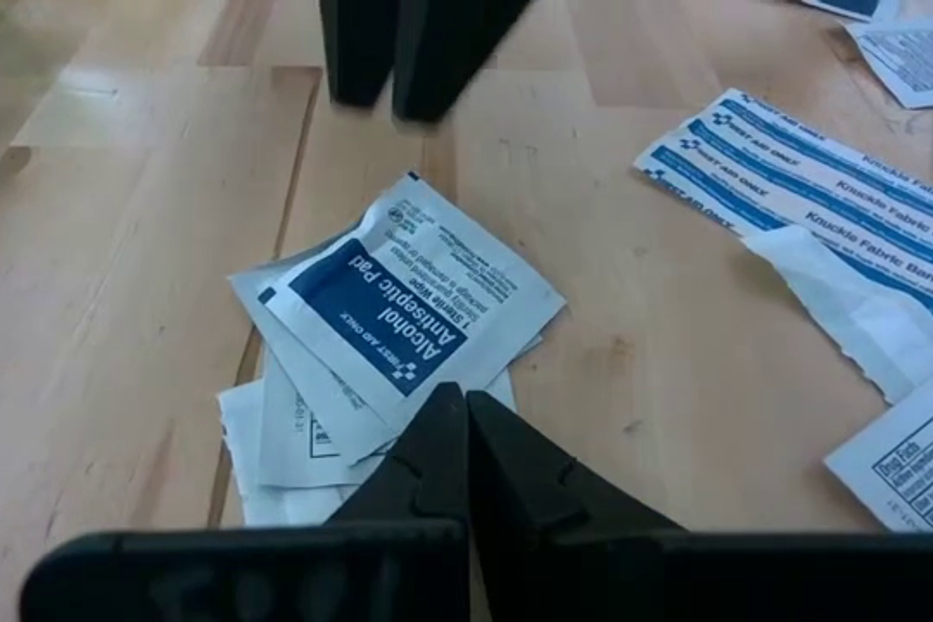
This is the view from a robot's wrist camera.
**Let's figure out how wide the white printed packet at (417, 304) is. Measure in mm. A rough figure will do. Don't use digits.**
Forty-nine millimetres

